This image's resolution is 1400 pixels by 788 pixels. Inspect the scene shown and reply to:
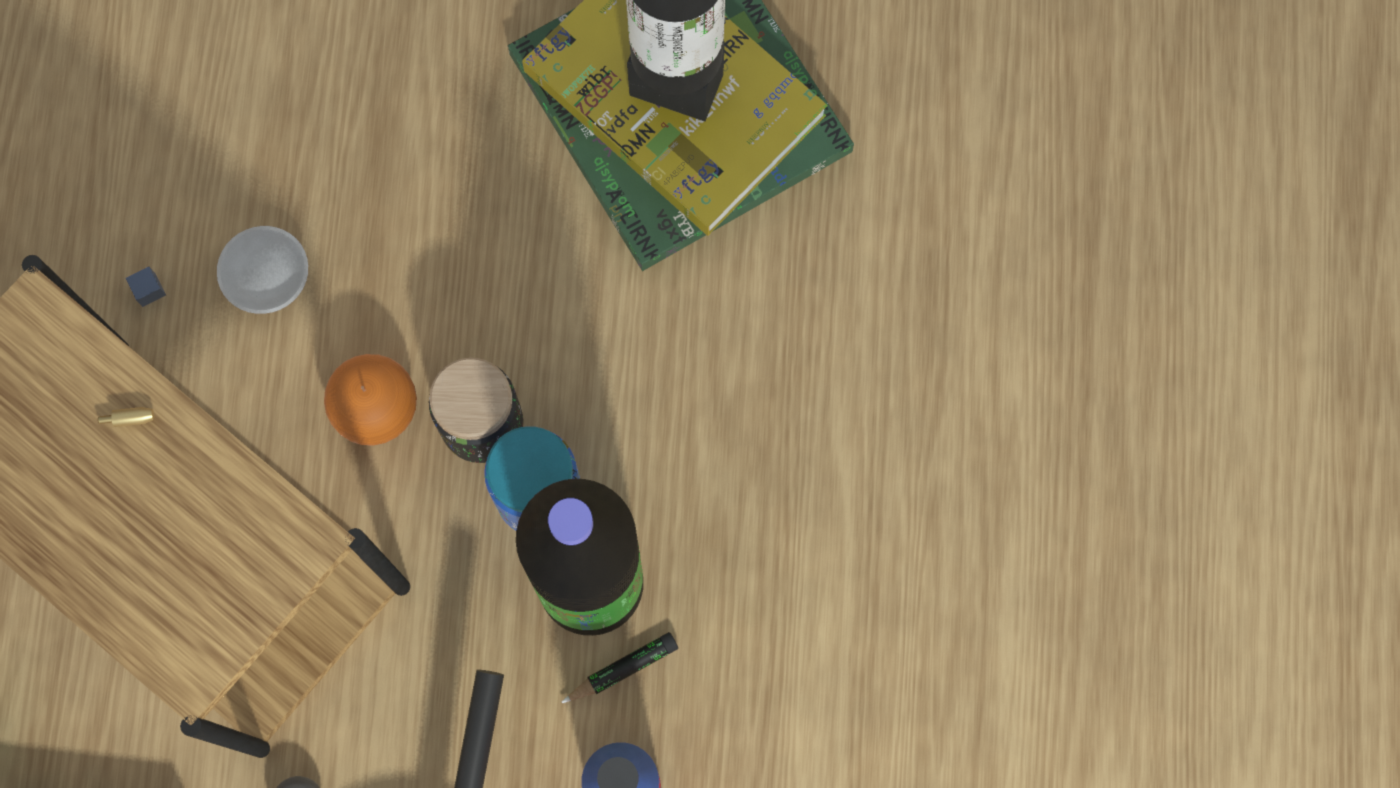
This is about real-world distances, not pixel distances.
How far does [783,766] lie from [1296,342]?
0.568 metres

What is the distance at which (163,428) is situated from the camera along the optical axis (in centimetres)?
154.7

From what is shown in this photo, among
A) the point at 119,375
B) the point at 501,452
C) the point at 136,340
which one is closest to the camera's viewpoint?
the point at 119,375

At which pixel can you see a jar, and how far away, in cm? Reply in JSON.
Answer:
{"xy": [525, 468], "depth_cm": 167.9}

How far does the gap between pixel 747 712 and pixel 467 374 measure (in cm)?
35.9

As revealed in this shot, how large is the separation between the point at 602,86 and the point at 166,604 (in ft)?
1.945

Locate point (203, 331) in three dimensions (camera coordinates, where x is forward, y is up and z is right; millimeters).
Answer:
(1823, 53, -424)

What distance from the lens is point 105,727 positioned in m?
1.748

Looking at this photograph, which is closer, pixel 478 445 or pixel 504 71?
pixel 478 445

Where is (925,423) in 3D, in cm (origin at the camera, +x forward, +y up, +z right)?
(180.8, -2.5, 19.1)

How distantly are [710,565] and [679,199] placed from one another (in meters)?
0.309

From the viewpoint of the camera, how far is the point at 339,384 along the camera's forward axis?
1747 millimetres

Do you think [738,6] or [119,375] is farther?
[738,6]

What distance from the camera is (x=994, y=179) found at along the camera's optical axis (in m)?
1.857

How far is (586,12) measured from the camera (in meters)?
1.840

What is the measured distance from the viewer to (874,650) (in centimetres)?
176.4

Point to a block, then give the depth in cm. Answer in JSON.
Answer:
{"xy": [145, 286], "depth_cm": 180.9}

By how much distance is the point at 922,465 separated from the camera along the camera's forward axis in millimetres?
1800

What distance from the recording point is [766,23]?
6.118 feet
